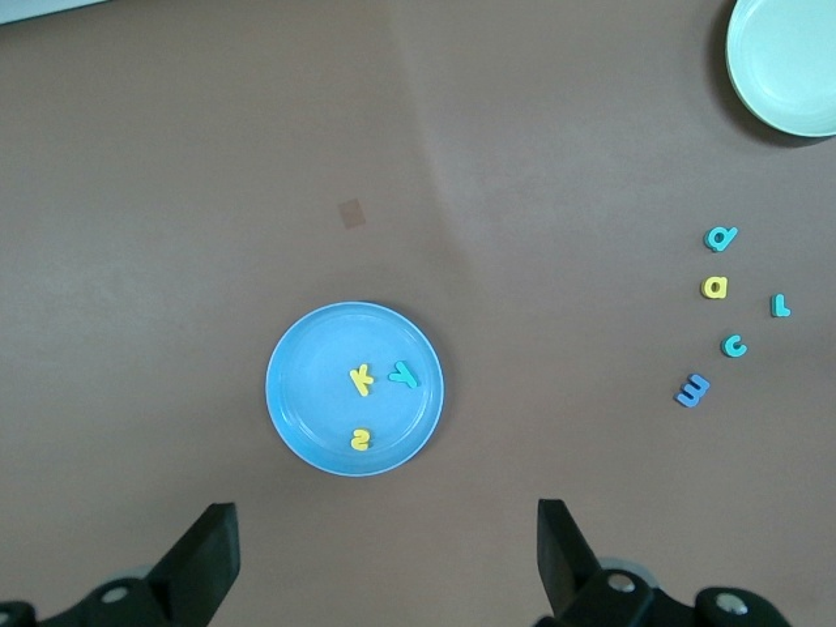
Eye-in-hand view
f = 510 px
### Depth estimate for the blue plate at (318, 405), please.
It's roughly 23 in from the lens.

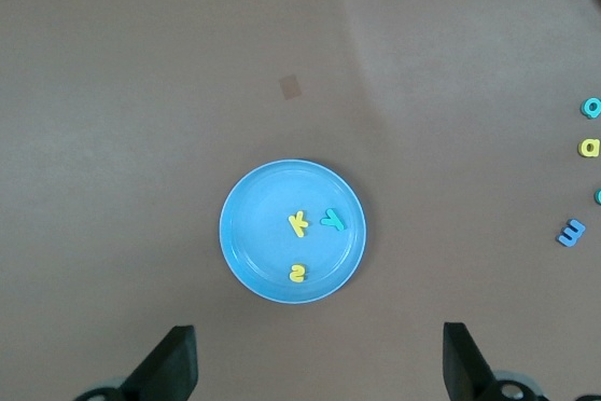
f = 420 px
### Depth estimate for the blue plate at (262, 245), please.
It's roughly 23 in from the lens.

